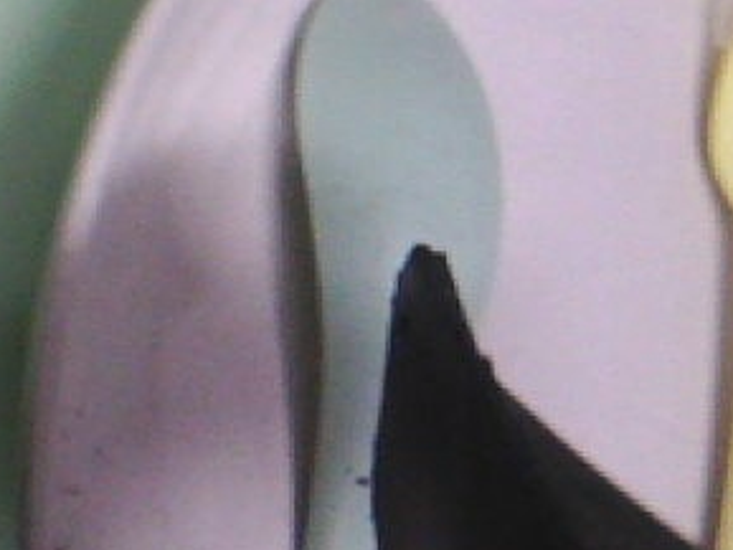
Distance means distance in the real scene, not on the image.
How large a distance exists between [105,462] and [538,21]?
108 mm

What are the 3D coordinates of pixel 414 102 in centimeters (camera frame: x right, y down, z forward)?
(0.7, -2.5, 17.8)

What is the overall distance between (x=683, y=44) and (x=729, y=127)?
1.7 cm

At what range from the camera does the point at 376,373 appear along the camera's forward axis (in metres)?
0.175

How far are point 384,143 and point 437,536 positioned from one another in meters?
0.074

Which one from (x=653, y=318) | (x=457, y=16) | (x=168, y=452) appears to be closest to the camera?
(x=168, y=452)

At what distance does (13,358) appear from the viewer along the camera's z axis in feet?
0.507

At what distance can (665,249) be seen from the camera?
236 millimetres

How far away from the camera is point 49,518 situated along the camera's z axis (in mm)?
133

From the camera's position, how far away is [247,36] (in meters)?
0.161

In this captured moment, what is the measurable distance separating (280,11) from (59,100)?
3.2 cm

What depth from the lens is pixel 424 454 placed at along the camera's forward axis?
0.116 m

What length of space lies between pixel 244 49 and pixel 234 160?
0.62 inches

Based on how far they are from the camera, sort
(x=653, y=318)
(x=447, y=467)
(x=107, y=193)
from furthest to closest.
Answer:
(x=653, y=318), (x=107, y=193), (x=447, y=467)

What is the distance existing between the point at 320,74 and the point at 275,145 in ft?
0.039

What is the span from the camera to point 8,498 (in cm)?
15.5

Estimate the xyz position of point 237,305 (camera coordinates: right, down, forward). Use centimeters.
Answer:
(-1.8, 0.4, 17.1)

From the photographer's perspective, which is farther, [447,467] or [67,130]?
[67,130]

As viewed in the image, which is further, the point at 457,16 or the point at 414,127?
the point at 457,16

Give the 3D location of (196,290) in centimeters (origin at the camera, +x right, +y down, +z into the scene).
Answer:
(-2.3, 0.2, 16.6)

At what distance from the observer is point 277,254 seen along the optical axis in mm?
174

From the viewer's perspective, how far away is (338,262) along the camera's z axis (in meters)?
0.171

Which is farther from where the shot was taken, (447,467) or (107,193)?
(107,193)
